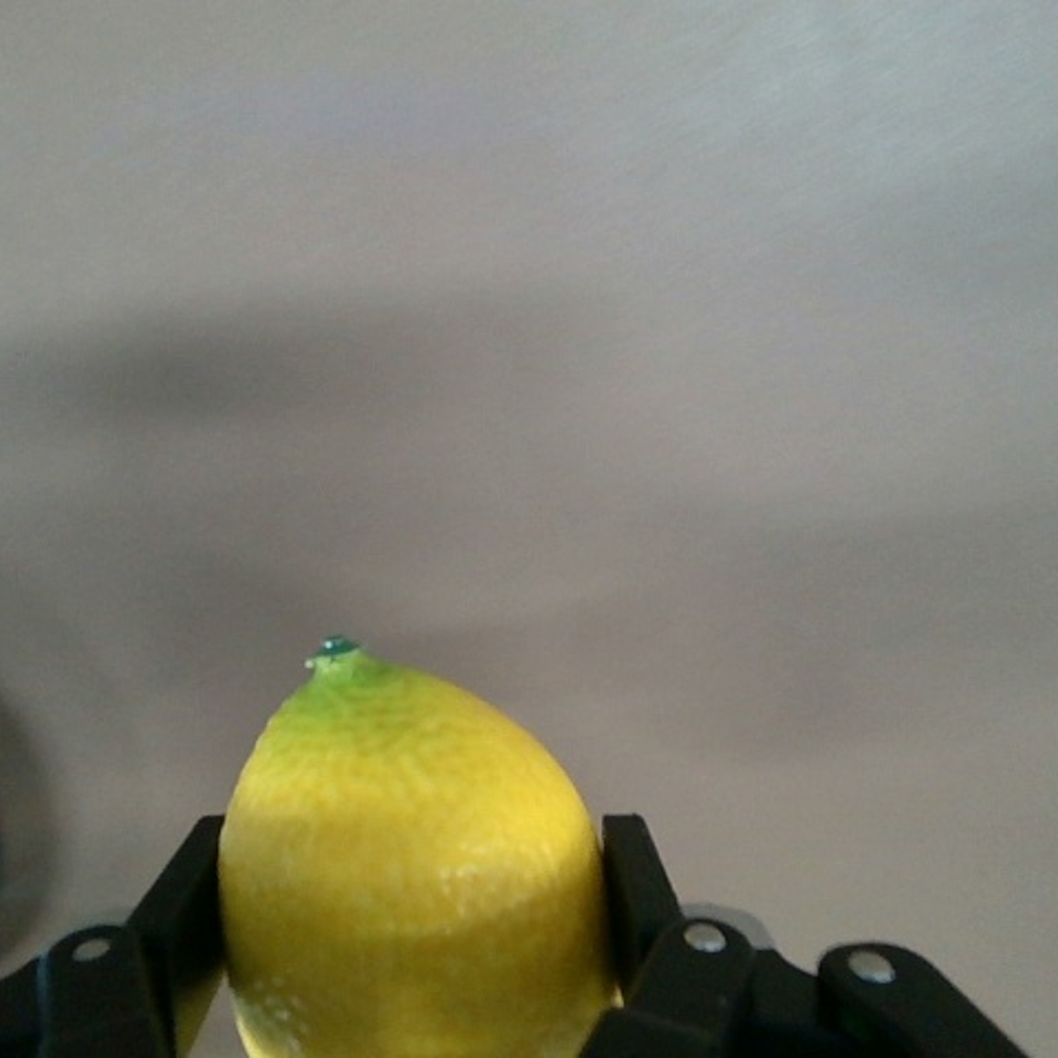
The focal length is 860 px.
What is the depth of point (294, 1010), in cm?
11.8
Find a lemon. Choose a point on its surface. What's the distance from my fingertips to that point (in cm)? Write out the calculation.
Where the fingertips would meet: at (423, 843), depth ≈ 16.4 cm
Lemon: at (413, 902), depth ≈ 11.7 cm
Forward = object depth − fingertip depth = 11.7 − 16.4 = -4.7 cm
Right of the fingertips ≈ 0.2 cm
Down from the fingertips ≈ -0.9 cm
Distance = √(forward² + right² + down²) = √((-4.7)² + 0.2² + (-0.9)²) = 4.8 cm
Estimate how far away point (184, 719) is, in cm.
28.3
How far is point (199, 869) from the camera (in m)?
0.13
